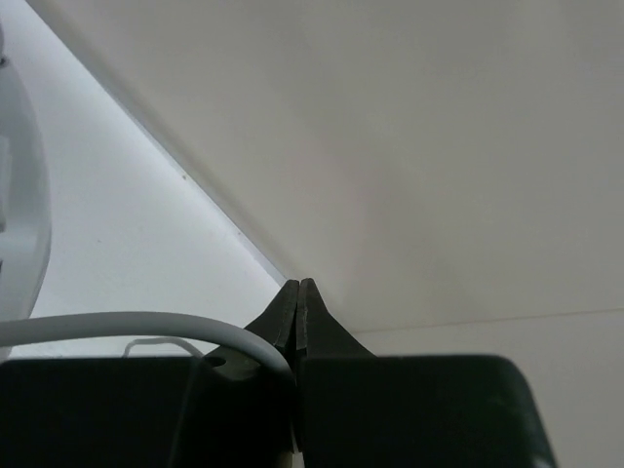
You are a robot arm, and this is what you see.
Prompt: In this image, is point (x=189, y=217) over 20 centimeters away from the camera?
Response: Yes

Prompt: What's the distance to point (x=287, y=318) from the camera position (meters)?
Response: The depth is 0.101 meters.

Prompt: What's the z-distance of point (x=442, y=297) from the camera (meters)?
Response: 0.651 meters.

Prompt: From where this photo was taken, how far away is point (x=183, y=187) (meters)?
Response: The depth is 0.589 meters.

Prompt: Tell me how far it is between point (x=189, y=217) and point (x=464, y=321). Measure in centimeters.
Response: About 49.8 centimeters.

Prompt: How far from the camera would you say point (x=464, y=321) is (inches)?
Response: About 26.7 inches.

